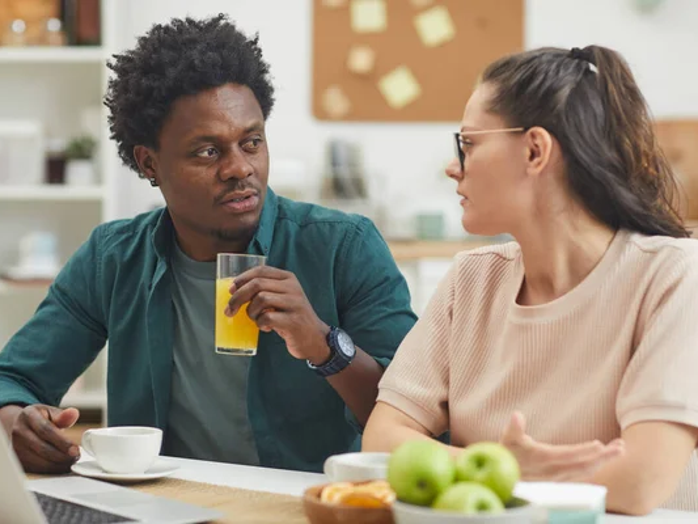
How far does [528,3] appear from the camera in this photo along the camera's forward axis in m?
4.61

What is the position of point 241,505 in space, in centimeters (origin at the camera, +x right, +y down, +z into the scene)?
(-13, 30, 134)

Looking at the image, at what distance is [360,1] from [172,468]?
11.2 ft

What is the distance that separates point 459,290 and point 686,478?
1.46 feet

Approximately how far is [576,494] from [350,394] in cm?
78

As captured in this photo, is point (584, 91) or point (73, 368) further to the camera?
point (73, 368)

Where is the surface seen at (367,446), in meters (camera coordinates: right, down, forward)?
(0.03, 0.27, 1.61)

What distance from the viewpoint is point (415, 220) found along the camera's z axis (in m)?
4.36

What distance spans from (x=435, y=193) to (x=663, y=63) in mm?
1078

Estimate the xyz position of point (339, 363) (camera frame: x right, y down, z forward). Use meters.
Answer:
(-0.01, 0.16, 1.79)

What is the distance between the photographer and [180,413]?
2.02 meters

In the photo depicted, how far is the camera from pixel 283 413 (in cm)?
199

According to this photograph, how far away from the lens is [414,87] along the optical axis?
15.3 ft

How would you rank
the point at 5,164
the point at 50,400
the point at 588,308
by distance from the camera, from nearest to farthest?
1. the point at 588,308
2. the point at 50,400
3. the point at 5,164

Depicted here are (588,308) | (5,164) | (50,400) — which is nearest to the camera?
(588,308)

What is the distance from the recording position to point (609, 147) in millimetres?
1609

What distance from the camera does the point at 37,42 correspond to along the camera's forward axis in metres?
4.48

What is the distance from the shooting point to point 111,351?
2.08 meters

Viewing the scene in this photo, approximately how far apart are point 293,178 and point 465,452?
336 centimetres

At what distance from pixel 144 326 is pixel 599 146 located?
916 millimetres

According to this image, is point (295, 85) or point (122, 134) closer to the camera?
point (122, 134)

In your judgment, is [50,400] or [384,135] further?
[384,135]

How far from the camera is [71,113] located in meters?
4.65
